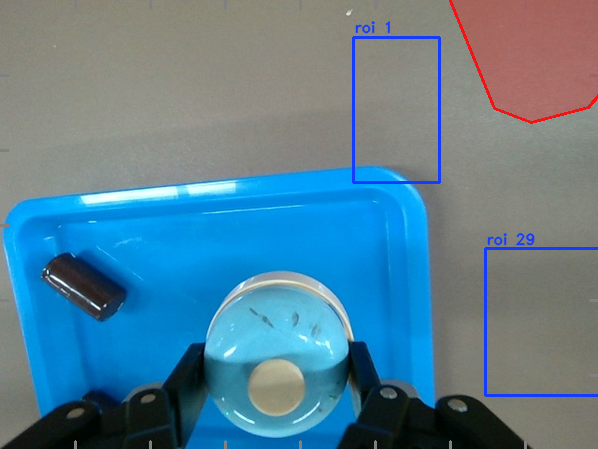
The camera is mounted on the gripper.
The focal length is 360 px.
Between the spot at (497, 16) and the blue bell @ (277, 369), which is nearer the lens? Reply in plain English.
Between the blue bell @ (277, 369) and the spot at (497, 16), the one more in the foreground is the blue bell @ (277, 369).
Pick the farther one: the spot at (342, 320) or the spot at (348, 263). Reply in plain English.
Between the spot at (342, 320) and the spot at (348, 263), the one lying at greater depth is the spot at (348, 263).
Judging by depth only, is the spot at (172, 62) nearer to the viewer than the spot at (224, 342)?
No
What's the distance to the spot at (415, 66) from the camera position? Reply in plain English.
Relative to the camera, the spot at (415, 66) sits at a depth of 0.242 m.
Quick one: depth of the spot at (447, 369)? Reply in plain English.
From where the picture was taken, the spot at (447, 369) is about 0.271 m away.
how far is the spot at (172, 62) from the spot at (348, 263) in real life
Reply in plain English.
The distance separating the spot at (348, 263) and the spot at (172, 62) is roughly 0.203 m.
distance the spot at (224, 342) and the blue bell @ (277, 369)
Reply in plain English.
A string stretched from the spot at (224, 342) to the blue bell @ (277, 369) would measure 0.022 m.
